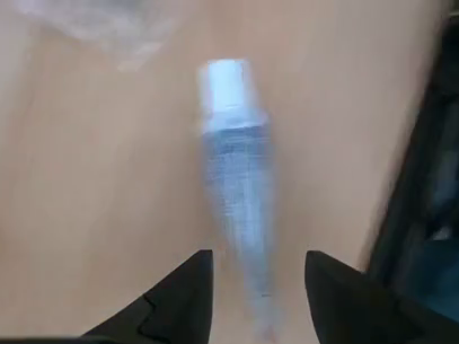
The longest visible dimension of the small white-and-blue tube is 93 millimetres.
